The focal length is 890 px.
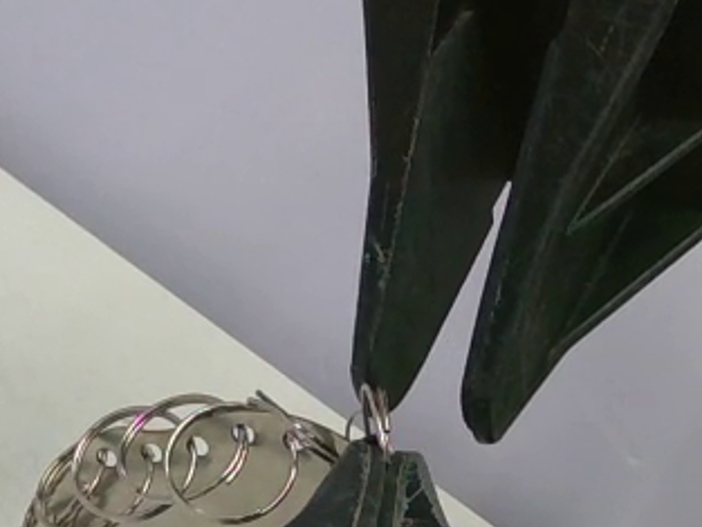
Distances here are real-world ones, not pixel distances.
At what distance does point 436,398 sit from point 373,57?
2.111ft

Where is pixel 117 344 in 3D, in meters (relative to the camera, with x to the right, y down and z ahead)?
(-0.172, 0.061, 0.664)

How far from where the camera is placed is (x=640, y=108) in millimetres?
174

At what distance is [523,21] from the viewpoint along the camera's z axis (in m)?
0.181

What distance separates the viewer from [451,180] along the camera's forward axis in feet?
0.563

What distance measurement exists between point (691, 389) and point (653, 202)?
58.3cm

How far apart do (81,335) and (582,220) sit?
550mm

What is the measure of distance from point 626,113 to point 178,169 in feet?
2.213

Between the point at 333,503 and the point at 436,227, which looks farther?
the point at 436,227

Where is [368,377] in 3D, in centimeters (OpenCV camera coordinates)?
(0.3, 2.0, 15.4)

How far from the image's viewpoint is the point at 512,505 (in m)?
0.777

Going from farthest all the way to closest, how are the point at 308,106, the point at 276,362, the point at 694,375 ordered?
the point at 276,362
the point at 308,106
the point at 694,375

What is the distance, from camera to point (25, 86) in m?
0.836

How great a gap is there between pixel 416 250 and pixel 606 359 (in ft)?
1.993

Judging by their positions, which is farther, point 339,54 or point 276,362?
point 276,362

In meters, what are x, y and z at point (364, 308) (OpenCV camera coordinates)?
(0.003, 0.008, 0.155)

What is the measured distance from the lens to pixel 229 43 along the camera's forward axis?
771mm

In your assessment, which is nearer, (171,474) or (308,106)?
(171,474)

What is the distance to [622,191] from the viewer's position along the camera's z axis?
0.161 m

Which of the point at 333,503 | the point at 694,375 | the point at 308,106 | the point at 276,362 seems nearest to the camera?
the point at 333,503

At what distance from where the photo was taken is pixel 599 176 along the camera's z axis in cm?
16.3

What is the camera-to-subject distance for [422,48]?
158 millimetres

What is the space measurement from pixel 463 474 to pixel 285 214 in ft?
0.924
